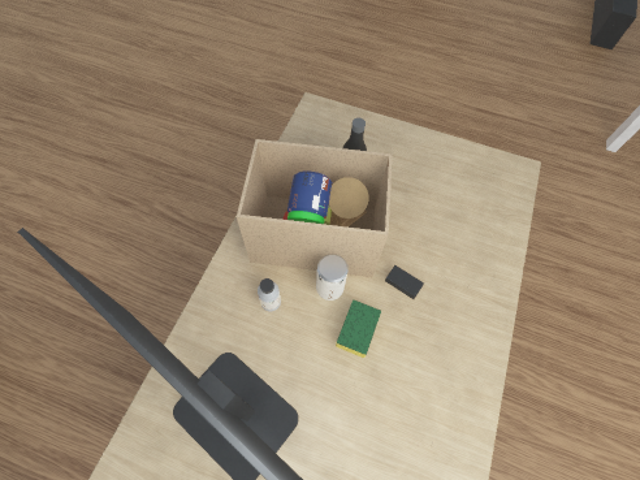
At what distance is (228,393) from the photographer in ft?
1.987

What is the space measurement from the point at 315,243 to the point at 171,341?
390 millimetres

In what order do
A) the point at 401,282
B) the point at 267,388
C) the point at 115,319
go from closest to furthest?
the point at 115,319, the point at 267,388, the point at 401,282

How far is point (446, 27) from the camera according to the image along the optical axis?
2464 millimetres

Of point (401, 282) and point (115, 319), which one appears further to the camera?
point (401, 282)

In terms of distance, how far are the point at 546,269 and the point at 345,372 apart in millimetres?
1257

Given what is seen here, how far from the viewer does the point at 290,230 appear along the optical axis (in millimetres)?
835

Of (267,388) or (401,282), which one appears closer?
(267,388)

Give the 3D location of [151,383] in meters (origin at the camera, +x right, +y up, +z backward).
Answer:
(-0.358, -0.303, -0.873)

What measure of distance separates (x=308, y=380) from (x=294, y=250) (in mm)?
281

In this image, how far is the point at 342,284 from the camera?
0.898 meters

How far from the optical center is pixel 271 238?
877mm

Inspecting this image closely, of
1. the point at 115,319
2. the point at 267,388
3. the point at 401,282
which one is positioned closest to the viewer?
the point at 115,319

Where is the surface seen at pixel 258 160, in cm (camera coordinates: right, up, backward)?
(-13.9, 17.8, -92.3)

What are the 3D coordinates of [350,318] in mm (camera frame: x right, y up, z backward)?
(67, -172, -910)

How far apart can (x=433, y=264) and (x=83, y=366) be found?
1.324 metres

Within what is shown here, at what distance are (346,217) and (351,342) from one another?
10.64 inches

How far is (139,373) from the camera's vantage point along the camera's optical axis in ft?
4.972

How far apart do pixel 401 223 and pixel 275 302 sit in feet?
1.288

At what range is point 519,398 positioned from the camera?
1.516 meters

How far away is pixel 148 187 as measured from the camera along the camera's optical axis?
74.31 inches

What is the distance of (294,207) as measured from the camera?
2.717ft
